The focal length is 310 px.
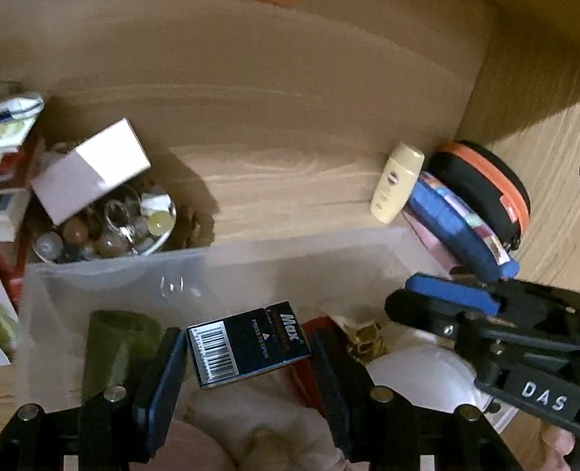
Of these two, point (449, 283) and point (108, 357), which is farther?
point (449, 283)

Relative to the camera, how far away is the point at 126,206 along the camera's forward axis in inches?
7.26

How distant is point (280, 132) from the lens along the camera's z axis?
0.933 ft

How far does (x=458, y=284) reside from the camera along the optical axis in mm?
161

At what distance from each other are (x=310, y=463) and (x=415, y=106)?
0.38m

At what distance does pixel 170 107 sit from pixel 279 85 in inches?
3.83

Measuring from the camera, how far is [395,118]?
342 mm

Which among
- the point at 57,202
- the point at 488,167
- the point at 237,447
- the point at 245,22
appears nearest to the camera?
the point at 237,447

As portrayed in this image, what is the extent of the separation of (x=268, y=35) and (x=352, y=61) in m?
0.09

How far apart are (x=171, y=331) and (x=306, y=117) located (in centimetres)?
24.5

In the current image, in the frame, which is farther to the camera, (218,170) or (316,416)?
(218,170)

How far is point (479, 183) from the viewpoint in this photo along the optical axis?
32.7cm

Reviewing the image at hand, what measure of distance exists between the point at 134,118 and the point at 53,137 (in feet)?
0.22

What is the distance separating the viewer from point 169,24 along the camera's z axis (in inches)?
6.86

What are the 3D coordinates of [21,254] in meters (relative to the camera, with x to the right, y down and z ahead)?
(-0.158, 0.008, 0.131)

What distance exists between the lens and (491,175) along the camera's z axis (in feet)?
1.04

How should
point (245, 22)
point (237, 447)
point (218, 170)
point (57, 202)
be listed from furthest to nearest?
1. point (218, 170)
2. point (245, 22)
3. point (57, 202)
4. point (237, 447)

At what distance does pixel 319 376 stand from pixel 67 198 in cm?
16.5

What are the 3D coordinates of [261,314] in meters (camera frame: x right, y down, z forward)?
(-0.011, 0.033, 0.125)

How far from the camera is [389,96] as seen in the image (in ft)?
1.04

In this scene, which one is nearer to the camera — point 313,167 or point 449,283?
point 449,283

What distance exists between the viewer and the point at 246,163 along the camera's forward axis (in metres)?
0.29

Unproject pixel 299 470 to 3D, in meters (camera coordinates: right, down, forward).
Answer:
(0.007, 0.092, 0.097)
